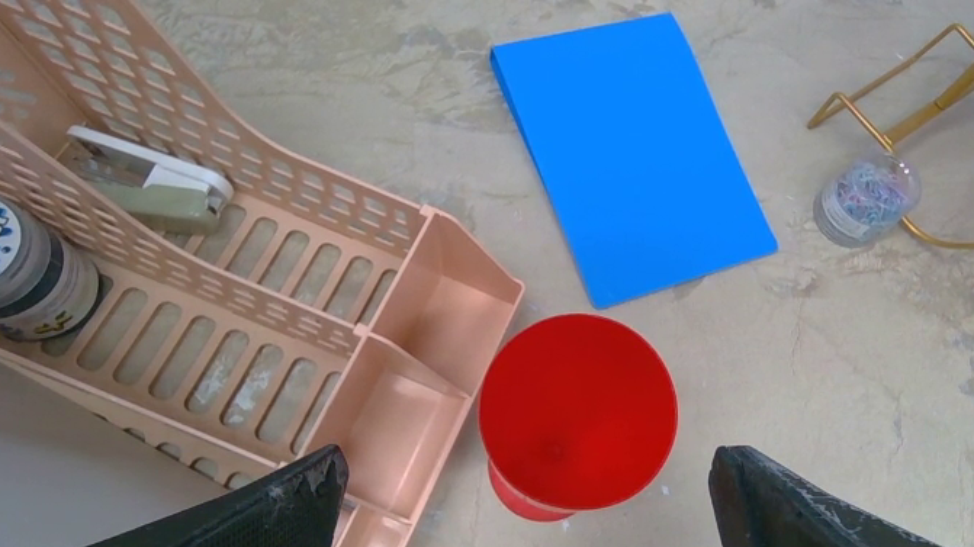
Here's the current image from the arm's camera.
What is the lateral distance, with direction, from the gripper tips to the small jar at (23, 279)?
left by 29.0 cm

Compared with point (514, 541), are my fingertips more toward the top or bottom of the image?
top

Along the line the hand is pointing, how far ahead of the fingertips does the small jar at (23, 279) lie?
17.4 cm

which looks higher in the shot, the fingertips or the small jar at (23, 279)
the small jar at (23, 279)

